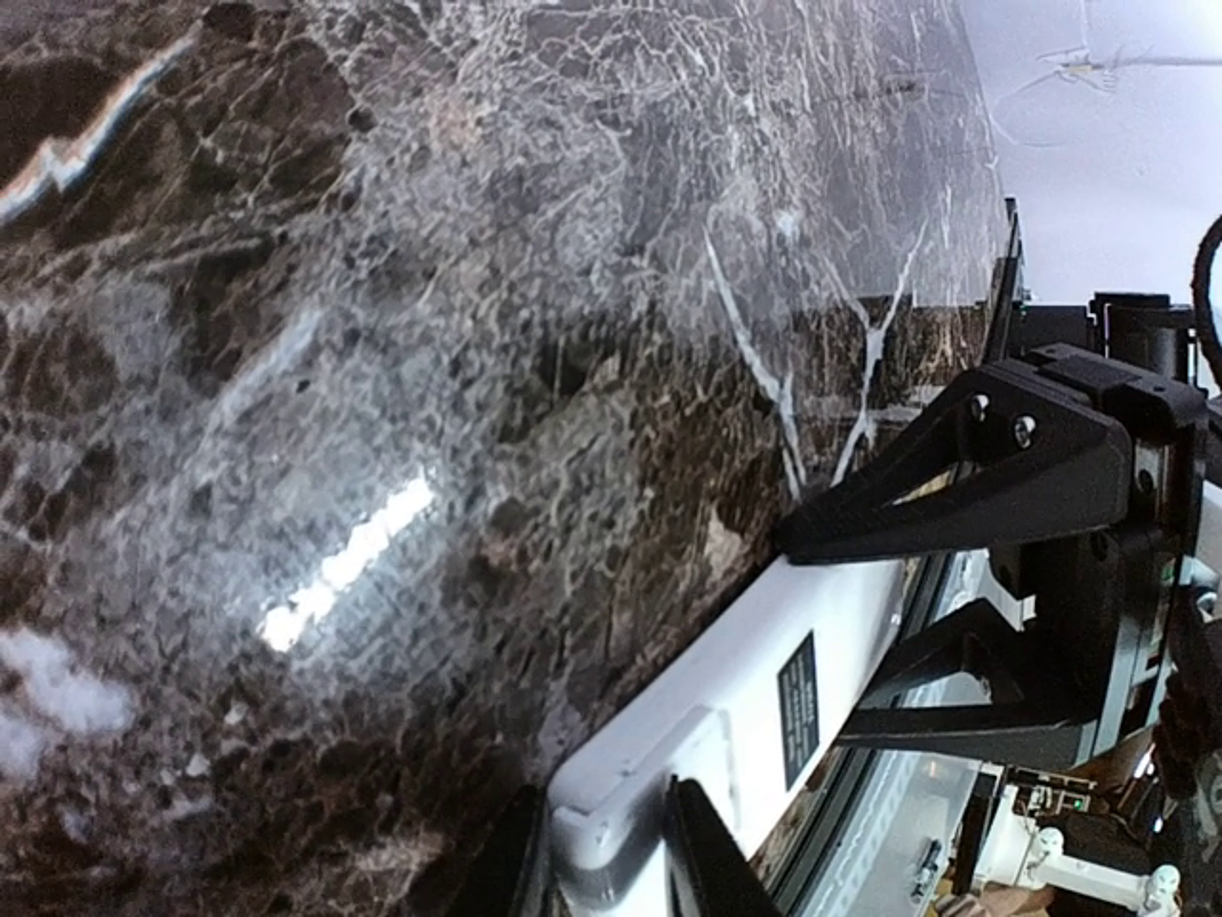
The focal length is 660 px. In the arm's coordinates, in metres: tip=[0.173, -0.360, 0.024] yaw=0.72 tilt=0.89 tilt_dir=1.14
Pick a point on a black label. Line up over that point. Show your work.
Black label: at (795, 682)
Spot straight below the gripper: (610, 808)
Gap right in the image ≈ 0.052 m
Gap up in the image ≈ 0.005 m
Image right, in the arm's axes = (cos(yaw), sin(yaw)) = (cos(0.72), sin(0.72)) = (0.752, 0.659)
Image up, in the arm's axes = (-sin(yaw), cos(yaw)) = (-0.659, 0.752)
Move = gap right × image right + gap up × image up = 0.052 × (0.752, 0.659) + 0.005 × (-0.659, 0.752) = (0.036, 0.038) m
Goal = tip + move = (0.173, -0.360) + (0.036, 0.038) = (0.209, -0.322) m
Distance to move = √(0.036² + 0.038²) = 0.052 m
Already lined up (within 0.02 m)? 0.052 ≥ 0.02, so no
